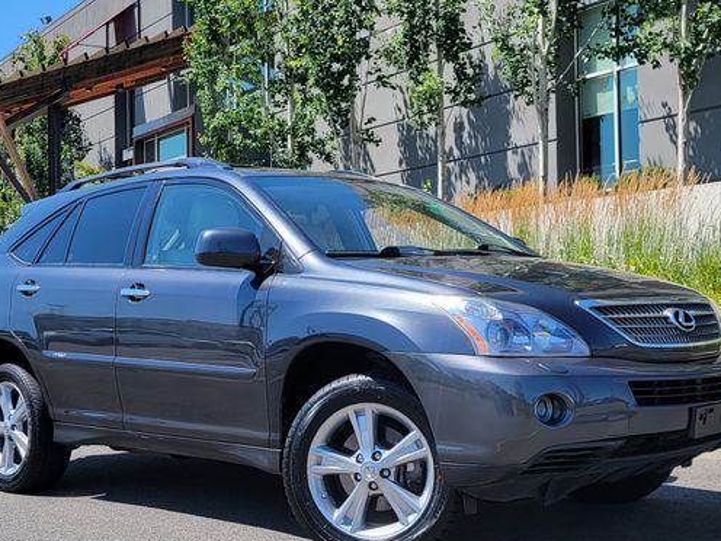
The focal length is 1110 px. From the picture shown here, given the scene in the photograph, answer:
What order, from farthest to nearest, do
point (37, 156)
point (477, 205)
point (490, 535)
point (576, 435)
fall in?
point (37, 156) > point (477, 205) > point (490, 535) > point (576, 435)

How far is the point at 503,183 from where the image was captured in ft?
72.9

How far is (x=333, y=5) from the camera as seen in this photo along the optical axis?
70.6 ft

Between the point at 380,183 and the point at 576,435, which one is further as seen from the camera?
the point at 380,183

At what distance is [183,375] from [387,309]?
132 centimetres

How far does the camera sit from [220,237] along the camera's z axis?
5.25 m

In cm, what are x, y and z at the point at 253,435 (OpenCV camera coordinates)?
(-51, 79, 533)

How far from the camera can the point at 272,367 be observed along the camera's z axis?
17.0 ft

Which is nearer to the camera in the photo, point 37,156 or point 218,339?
point 218,339

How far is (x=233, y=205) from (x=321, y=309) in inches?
44.3

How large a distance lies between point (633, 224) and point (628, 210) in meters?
0.18

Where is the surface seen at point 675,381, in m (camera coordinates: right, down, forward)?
(1.31, 0.46, 4.67)

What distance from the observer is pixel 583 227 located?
13.2 meters

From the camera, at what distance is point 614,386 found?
446cm

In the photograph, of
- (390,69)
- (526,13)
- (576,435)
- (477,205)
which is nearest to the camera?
(576,435)

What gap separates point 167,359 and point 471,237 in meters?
1.81

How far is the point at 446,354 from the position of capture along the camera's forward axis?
457cm

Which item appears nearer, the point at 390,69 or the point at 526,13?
the point at 526,13

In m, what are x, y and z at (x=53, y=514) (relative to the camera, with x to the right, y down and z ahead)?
(-1.72, 1.36, 6.20)

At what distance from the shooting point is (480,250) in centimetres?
591

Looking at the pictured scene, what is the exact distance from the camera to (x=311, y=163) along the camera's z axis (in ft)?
83.5

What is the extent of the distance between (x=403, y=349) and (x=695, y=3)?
14.2 meters

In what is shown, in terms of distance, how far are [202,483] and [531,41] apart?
13595 millimetres
